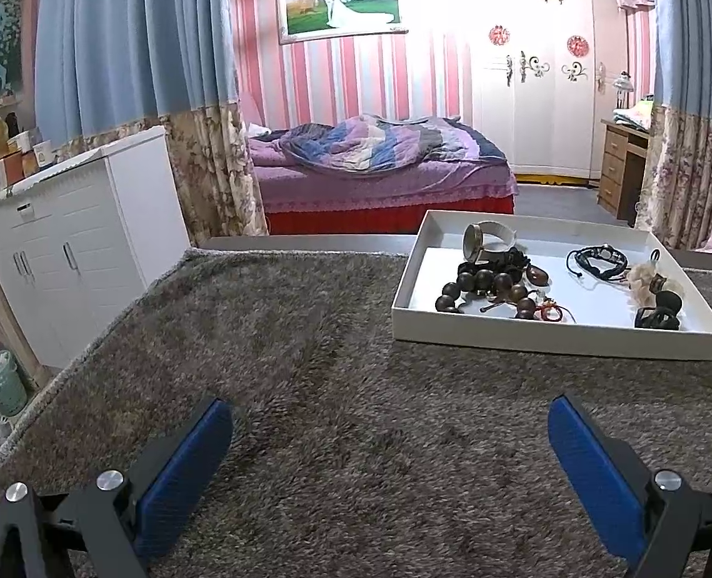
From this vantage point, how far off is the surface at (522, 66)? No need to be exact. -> Close to 2.85 meters.
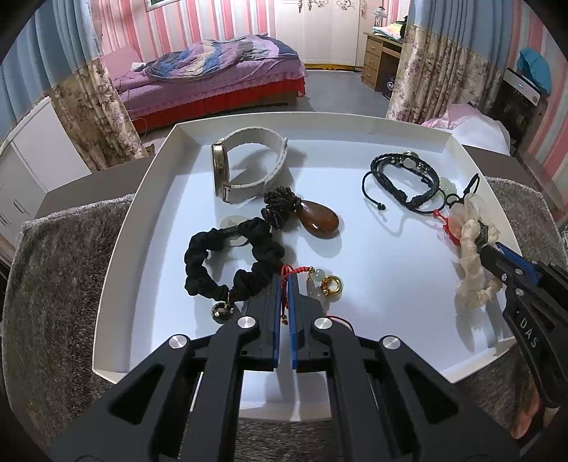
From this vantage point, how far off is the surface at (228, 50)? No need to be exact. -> Close to 1.50 meters.
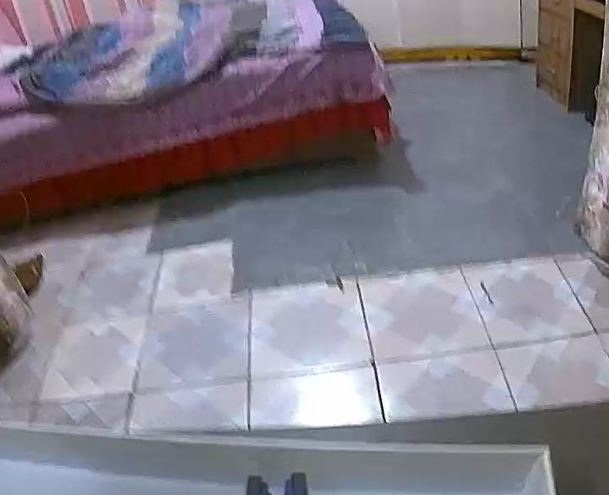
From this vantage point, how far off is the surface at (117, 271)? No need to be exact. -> Close to 1.69 meters.
